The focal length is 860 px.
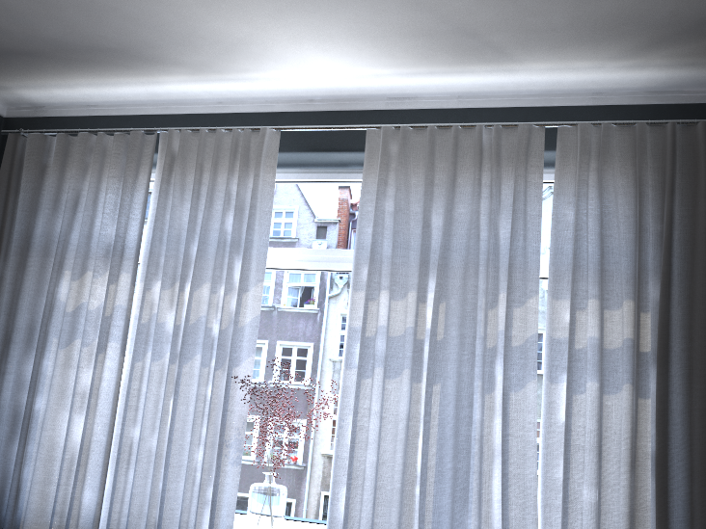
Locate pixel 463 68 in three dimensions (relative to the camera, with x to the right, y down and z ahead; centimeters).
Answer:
(50, -89, 388)

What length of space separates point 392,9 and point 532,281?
1306mm

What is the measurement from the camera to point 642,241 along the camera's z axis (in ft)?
11.8

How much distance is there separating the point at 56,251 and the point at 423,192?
6.33 feet

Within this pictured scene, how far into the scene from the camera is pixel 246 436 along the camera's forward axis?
4.03 m

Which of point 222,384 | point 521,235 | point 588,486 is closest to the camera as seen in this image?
point 588,486

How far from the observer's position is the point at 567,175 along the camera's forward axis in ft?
12.4

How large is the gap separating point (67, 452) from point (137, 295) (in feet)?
2.69

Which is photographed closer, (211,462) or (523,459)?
(523,459)

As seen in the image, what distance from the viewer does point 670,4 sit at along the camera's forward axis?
126 inches

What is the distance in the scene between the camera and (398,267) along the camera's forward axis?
12.7 feet

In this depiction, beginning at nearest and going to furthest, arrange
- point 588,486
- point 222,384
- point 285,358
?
point 588,486, point 222,384, point 285,358

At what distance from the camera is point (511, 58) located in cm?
374

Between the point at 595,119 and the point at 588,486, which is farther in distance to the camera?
the point at 595,119

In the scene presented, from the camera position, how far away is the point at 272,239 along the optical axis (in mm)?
4533

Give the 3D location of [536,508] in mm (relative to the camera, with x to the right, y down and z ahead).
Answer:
(745, 989, 3500)

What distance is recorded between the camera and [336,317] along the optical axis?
4.34 meters

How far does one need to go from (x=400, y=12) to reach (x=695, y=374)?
1.88 meters

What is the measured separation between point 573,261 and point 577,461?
826 millimetres

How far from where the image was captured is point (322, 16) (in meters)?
3.53

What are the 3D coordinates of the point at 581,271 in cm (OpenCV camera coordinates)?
(97, 3, 364)

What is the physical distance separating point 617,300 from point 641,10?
3.83 feet

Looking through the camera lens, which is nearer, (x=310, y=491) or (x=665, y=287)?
(x=665, y=287)
